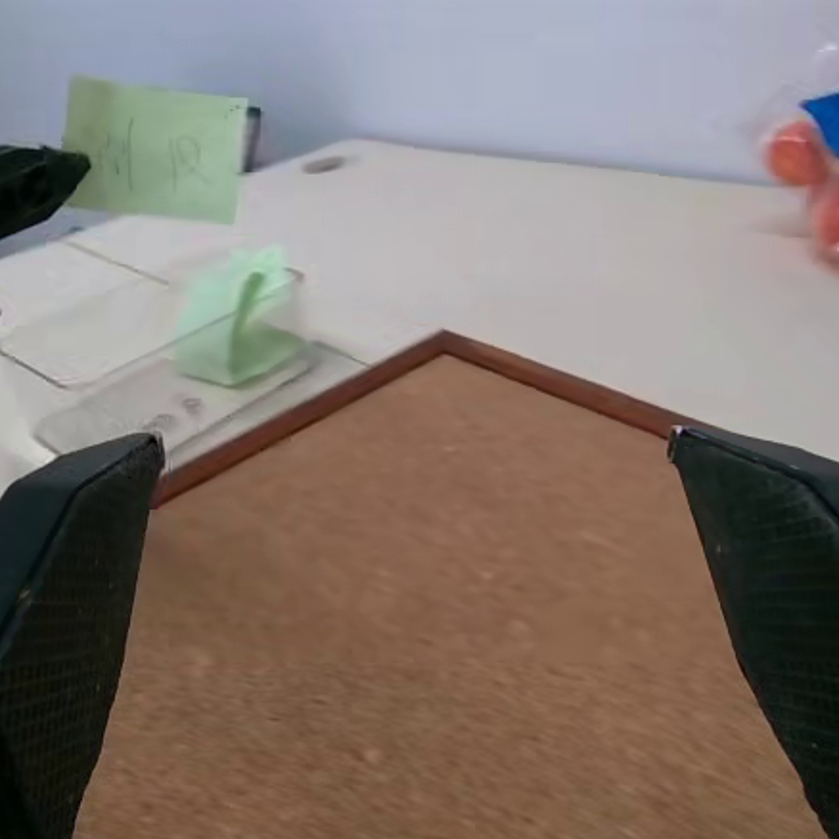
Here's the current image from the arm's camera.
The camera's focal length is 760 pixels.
the green note at (163, 148) longest visible dimension (centimeters) ... 7.1
the green note at (163, 148) width (real) (centimeters) ... 4.9
the green note at (163, 148) depth (centimeters) ... 29.9
